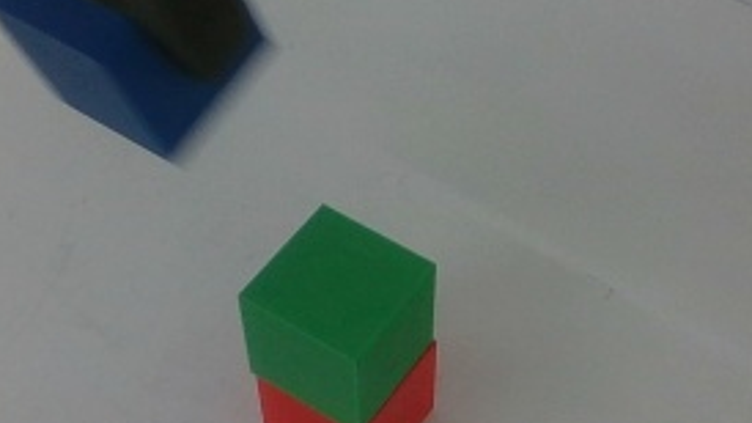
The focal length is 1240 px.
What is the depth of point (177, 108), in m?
0.338
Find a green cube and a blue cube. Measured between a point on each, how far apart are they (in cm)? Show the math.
Green cube: pixel (341, 295), depth ≈ 42.6 cm
Blue cube: pixel (116, 78), depth ≈ 32.2 cm
Difference in the image plane ≈ 8.3 cm
Depth difference = 42.6 − 32.2 = 10.4 cm
Total distance = √(difference in the image plane² + depth difference²) = √(8.3² + 10.4²) = 13.3 cm
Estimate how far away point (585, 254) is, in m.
0.565
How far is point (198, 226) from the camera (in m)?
0.568
